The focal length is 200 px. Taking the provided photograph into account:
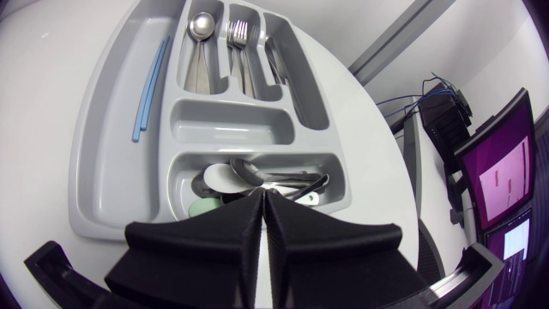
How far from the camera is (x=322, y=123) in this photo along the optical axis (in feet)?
0.816

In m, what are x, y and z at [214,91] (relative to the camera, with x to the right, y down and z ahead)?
(-0.063, -0.065, 0.226)

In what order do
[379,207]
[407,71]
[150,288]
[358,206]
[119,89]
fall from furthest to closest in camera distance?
1. [407,71]
2. [379,207]
3. [358,206]
4. [119,89]
5. [150,288]

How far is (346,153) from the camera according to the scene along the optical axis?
0.300 meters

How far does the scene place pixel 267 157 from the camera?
18.9 centimetres

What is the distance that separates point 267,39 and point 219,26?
0.385 feet

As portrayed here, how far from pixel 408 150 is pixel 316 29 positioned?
0.584 meters

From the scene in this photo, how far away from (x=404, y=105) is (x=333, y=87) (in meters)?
0.895

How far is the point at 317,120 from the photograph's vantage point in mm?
255

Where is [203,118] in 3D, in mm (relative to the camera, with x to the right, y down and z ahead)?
(-64, -26, 189)

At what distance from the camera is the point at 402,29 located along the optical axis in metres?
0.339

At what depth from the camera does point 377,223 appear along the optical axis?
0.259m

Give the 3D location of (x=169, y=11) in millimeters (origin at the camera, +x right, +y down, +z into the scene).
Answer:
(-171, -234, 253)

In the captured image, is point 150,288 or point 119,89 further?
point 119,89

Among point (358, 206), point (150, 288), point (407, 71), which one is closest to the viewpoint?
point (150, 288)

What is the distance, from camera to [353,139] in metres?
0.328

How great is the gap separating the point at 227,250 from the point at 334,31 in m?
0.758

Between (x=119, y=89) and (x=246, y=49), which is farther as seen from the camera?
(x=246, y=49)

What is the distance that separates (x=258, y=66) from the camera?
0.899ft

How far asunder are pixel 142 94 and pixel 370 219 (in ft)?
1.162

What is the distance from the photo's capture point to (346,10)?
1.689 feet

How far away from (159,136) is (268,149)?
98 mm
